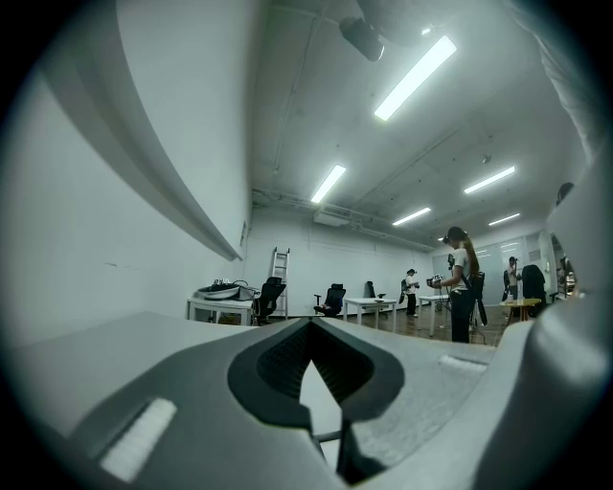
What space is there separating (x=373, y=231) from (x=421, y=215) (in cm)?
203.6

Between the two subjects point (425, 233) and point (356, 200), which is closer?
point (356, 200)

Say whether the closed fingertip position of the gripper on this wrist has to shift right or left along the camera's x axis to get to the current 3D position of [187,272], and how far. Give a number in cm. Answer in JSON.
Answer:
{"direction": "left", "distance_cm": 102.3}

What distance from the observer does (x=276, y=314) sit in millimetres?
3197

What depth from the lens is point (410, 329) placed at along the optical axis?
97.00 inches

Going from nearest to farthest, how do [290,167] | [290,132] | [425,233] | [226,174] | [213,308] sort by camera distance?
[213,308], [226,174], [290,132], [290,167], [425,233]

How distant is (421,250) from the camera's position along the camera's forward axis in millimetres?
5709

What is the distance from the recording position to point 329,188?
8.385 feet

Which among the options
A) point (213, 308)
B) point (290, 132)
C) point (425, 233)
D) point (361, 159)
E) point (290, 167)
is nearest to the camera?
point (213, 308)

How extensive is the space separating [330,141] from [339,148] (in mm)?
223

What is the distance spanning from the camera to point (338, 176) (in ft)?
7.34

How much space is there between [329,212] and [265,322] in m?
2.90

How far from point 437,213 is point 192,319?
21.286 feet

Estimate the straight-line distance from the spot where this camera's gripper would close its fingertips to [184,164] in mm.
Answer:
918

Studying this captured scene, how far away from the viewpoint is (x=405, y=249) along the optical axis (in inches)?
207.42

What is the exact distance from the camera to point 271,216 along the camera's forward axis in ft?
12.20

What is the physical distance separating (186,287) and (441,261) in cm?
786.6

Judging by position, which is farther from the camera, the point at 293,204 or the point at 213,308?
the point at 293,204

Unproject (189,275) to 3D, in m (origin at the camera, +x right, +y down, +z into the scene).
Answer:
(-1.030, 0.263, 1.041)

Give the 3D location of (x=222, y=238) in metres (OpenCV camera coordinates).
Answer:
(-1.013, -0.076, 1.585)

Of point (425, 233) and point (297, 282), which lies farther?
point (425, 233)

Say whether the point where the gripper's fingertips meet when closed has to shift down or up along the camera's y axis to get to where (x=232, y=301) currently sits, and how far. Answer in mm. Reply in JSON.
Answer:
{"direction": "down", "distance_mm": 507}

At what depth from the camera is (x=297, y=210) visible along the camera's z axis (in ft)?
13.08

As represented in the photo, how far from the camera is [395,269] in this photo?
190.01 inches

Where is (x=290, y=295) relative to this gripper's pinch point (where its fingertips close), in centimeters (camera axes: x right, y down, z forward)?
(-41.9, 118.6, 332.3)

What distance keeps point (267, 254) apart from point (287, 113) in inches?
112.64

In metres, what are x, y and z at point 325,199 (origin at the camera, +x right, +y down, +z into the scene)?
(0.477, -1.228, 3.762)
